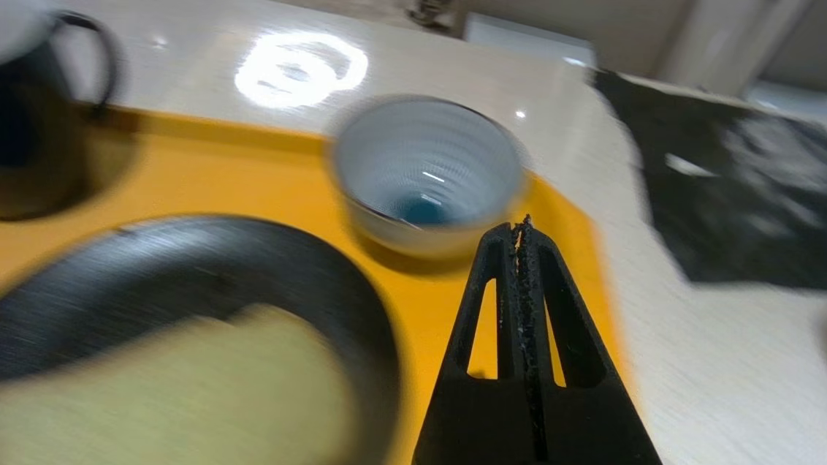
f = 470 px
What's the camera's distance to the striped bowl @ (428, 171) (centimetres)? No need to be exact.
32 cm.

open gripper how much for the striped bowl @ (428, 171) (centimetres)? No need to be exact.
11 cm.

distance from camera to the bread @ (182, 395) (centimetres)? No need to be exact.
20 cm.

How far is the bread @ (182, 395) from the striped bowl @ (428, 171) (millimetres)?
191 mm.

